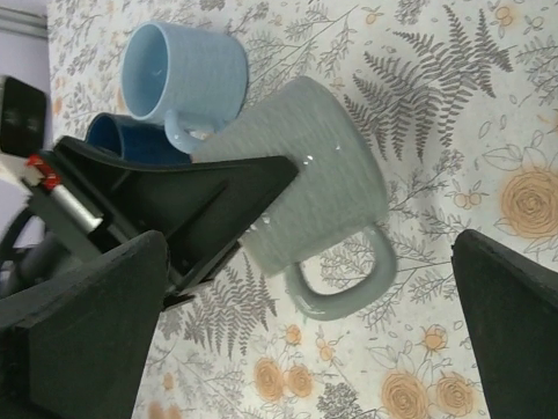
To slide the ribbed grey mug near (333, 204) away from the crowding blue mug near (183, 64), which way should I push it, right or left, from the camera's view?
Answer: right
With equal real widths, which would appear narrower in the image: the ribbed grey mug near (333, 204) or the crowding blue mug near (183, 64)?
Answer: the crowding blue mug
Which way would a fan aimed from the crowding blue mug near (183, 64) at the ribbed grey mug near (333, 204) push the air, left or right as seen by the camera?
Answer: right
